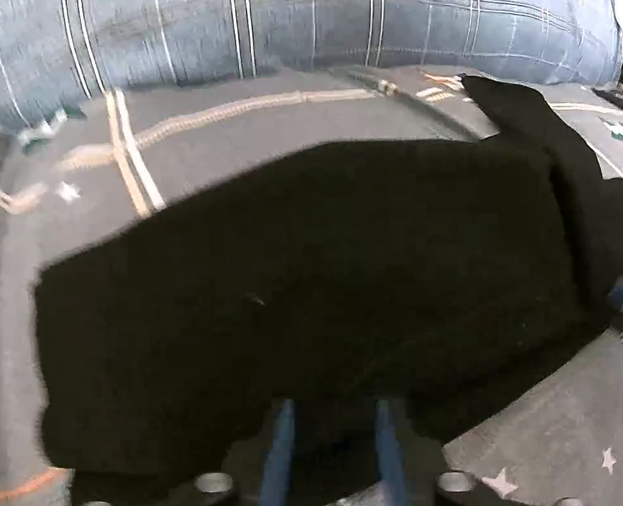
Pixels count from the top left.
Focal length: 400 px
3D distance between the point at (179, 33) and the point at (289, 162): 9 in.
the point at (511, 383) depth value: 6 in.
distance between the point at (444, 373) and the point at (562, 284): 4 in.
depth margin the point at (179, 33) over the point at (566, 386): 6 in.
